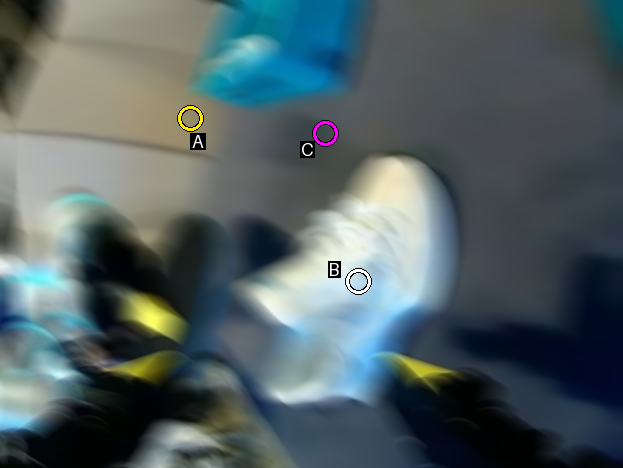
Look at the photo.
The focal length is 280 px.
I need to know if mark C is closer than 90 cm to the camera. Yes
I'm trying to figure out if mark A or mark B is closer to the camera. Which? Mark B
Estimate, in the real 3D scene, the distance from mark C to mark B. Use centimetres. 28.8 cm
